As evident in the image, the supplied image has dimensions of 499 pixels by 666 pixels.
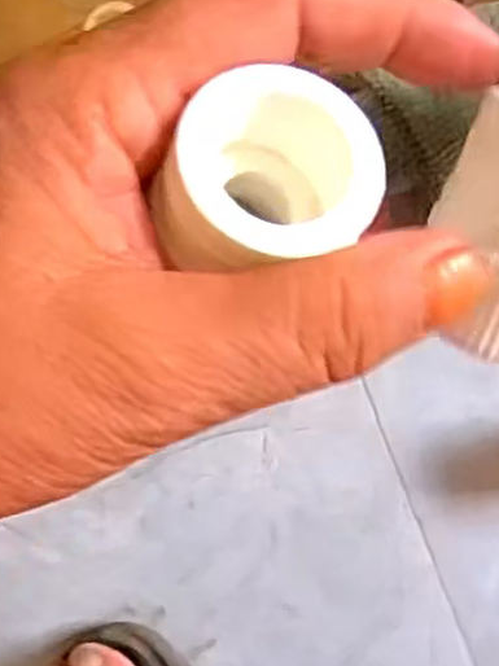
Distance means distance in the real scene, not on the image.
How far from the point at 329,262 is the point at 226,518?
367mm

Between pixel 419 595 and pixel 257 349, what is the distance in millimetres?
374

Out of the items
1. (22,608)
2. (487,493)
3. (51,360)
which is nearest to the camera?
(51,360)

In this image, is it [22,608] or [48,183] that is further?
[22,608]

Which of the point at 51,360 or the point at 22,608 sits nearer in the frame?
the point at 51,360

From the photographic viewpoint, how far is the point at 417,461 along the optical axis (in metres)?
0.48

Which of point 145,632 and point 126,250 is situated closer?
point 126,250

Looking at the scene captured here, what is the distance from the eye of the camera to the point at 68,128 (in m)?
0.14

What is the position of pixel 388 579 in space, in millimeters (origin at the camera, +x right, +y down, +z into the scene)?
(71, 126, 477)

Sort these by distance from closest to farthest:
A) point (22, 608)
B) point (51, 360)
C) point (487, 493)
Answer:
point (51, 360) → point (487, 493) → point (22, 608)

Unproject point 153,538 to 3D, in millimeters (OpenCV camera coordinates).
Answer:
(-52, 111, 499)

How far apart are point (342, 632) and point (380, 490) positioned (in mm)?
77

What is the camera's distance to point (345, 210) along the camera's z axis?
0.15 m

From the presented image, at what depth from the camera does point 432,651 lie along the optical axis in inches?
18.68

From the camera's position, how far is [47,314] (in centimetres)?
13.1

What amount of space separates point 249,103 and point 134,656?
1.308 feet

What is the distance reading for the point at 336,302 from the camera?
13.7 cm

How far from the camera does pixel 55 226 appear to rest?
136 mm

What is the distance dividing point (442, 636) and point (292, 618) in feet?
0.25

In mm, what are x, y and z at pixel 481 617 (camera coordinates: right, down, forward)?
(117, 143, 470)

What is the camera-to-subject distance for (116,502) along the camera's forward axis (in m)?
0.50

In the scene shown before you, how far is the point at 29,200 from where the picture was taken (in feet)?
0.44

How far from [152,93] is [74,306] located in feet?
0.12
